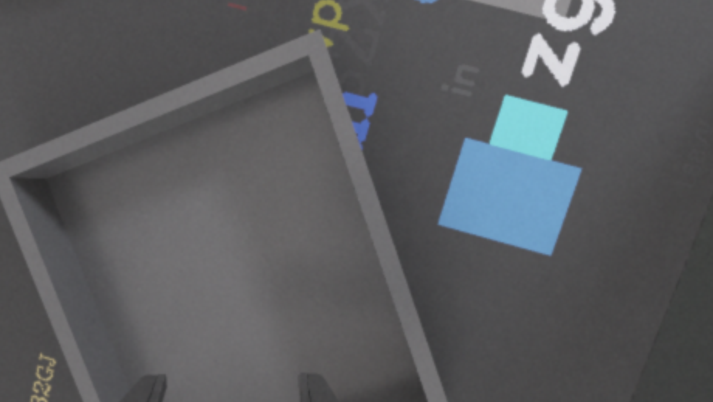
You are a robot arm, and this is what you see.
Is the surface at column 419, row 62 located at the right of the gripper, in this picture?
Yep
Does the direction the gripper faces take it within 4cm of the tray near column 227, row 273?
Yep
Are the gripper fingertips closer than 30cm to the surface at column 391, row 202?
Yep
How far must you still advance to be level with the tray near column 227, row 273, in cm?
11.9cm
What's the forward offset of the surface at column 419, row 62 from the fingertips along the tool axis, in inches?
5.2in
